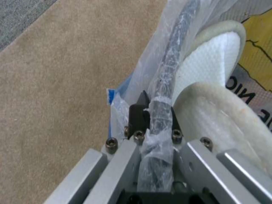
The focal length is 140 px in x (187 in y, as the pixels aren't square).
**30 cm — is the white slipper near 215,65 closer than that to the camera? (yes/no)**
Yes.

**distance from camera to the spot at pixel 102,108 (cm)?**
About 38.5 cm.

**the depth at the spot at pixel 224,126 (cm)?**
About 12.5 cm.

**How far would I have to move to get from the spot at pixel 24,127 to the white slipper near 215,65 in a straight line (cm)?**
About 41.4 cm.

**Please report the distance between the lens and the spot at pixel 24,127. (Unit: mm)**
About 339 mm.

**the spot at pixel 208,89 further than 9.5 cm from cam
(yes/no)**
Yes.

